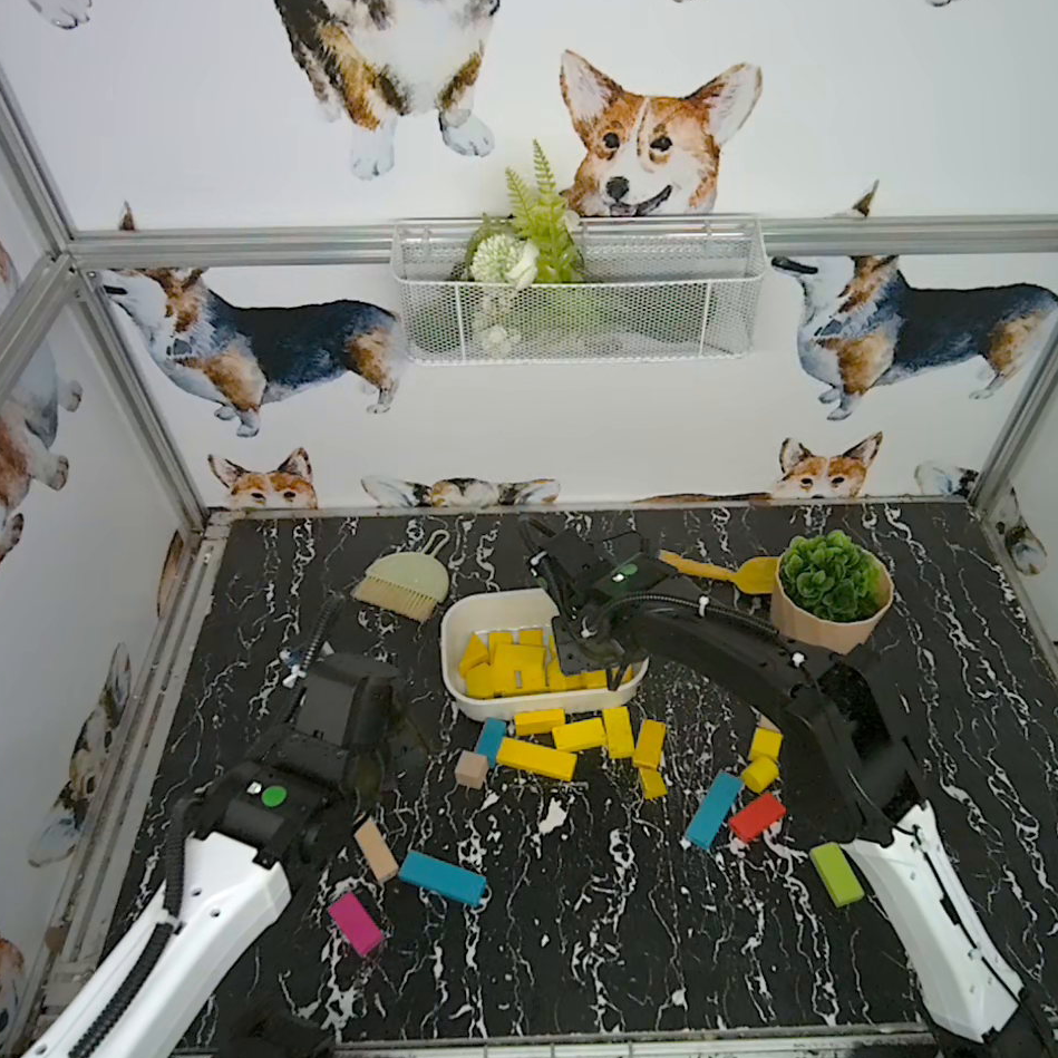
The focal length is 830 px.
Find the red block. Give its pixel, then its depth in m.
(754, 821), 0.927 m
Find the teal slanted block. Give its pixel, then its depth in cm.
(711, 808), 92.9 cm
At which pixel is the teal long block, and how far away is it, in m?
(449, 880), 0.880 m
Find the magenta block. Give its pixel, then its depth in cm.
(348, 913), 86.1 cm
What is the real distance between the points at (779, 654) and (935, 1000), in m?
0.313
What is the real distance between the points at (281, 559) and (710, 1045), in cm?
82.3
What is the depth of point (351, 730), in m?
0.599
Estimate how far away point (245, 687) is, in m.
1.056
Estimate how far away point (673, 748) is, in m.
0.988
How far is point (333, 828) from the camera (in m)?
0.555
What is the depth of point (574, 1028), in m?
0.796
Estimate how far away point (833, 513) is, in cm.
124.1
